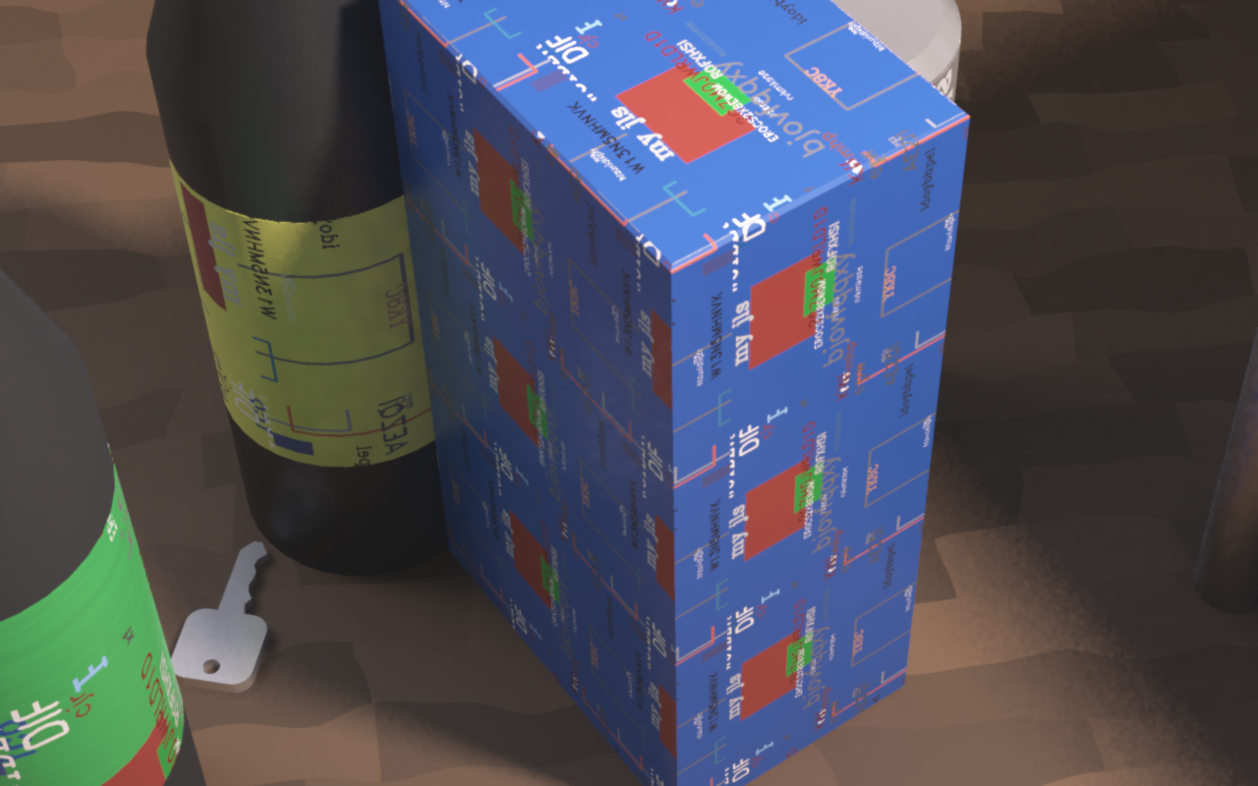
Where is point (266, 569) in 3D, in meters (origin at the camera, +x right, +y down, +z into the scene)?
(-0.084, 0.041, 0.557)

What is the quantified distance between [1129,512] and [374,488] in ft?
0.58

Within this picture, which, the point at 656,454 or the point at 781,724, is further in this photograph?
the point at 781,724

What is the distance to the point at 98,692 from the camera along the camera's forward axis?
436 millimetres

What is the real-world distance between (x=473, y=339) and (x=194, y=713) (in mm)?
118

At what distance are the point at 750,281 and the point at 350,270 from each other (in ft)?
0.37

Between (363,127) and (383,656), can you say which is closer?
(363,127)

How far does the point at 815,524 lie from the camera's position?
46.1 centimetres

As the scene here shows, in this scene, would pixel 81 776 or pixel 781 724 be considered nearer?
pixel 81 776

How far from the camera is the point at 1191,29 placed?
67.5cm

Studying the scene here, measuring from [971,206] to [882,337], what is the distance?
0.21 metres

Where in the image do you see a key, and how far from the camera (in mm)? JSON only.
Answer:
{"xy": [225, 634], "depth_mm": 541}

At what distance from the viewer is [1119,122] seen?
65.0 centimetres

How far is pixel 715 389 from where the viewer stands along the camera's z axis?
1.345 ft

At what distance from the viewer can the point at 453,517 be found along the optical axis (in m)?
0.54

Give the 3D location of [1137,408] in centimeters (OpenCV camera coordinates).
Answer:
(12.4, 0.4, 58.3)

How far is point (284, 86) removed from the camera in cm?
44.6

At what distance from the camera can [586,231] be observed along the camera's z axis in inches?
15.84
